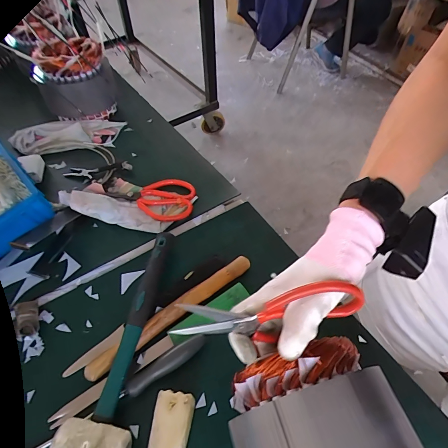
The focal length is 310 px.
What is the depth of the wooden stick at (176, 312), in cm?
41.2
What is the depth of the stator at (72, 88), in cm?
63.5
